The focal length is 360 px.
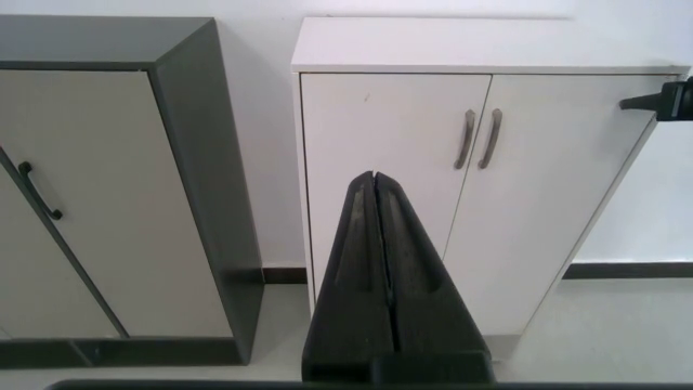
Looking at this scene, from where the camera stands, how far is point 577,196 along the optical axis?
2.068 feet

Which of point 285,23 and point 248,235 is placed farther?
point 248,235

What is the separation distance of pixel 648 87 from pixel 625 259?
0.979m

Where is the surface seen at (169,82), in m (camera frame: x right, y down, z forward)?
(-0.249, -0.164, 0.521)

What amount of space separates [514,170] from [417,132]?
0.604 ft

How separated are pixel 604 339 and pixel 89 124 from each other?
4.468ft

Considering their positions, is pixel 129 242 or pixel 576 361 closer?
pixel 129 242

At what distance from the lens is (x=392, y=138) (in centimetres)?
54.3

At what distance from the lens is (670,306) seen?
114.2cm

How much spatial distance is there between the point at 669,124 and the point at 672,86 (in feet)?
1.910

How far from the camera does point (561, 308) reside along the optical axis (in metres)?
1.128

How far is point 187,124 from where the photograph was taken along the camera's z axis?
585 mm

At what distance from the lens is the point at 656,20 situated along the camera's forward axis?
752mm

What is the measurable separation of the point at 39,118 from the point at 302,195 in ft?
1.281

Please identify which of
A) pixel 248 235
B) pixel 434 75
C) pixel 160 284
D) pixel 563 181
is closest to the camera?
pixel 434 75

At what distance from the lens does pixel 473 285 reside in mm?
788

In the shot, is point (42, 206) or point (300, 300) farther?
point (300, 300)

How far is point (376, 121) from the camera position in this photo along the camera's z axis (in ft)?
1.725

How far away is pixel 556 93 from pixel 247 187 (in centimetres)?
72.7

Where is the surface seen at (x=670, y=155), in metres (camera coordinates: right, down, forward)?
(0.856, -0.109, 0.948)

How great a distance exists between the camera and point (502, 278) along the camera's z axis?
0.776 m

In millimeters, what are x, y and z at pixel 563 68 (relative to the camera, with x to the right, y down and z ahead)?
(296, -173, 487)

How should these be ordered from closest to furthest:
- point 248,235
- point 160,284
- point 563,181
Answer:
point 563,181
point 160,284
point 248,235
